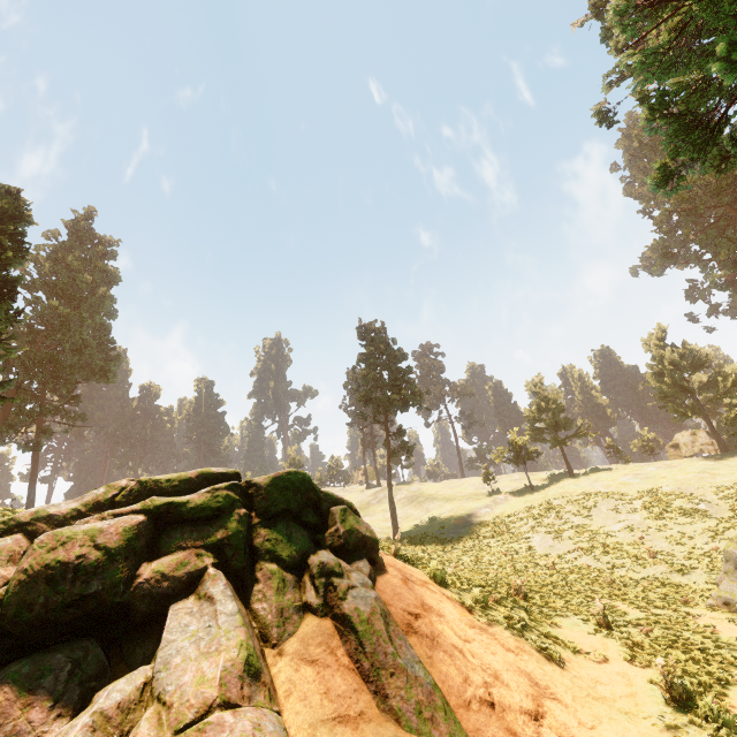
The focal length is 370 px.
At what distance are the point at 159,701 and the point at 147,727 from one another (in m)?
0.55

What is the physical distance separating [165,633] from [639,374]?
3691 inches

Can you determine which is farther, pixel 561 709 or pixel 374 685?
pixel 561 709

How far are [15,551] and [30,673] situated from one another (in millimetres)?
2805

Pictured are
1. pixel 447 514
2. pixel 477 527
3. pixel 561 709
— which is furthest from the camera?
pixel 447 514

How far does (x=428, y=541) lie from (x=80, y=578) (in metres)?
29.0

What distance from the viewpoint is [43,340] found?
4116 centimetres

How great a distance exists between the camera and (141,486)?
30.4ft

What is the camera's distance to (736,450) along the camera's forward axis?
131 ft

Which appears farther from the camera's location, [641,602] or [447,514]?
[447,514]

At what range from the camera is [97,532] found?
24.7ft

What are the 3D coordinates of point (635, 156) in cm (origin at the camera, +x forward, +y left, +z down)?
(6919, -5005, -3989)

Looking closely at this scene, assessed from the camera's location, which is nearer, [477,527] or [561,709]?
[561,709]

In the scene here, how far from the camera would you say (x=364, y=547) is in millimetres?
10203

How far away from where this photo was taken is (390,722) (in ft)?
21.0

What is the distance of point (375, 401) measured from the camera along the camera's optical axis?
3862 centimetres

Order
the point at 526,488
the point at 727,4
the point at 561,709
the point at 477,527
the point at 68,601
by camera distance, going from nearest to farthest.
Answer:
the point at 68,601
the point at 561,709
the point at 727,4
the point at 477,527
the point at 526,488

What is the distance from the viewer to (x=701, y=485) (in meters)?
28.7

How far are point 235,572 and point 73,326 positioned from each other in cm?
4297

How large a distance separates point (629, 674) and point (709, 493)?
2569cm

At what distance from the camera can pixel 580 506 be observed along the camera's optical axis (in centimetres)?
3003

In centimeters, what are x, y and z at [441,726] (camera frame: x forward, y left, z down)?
(634, -126, 615)

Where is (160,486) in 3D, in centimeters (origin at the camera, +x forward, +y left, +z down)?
(936, 528, 300)
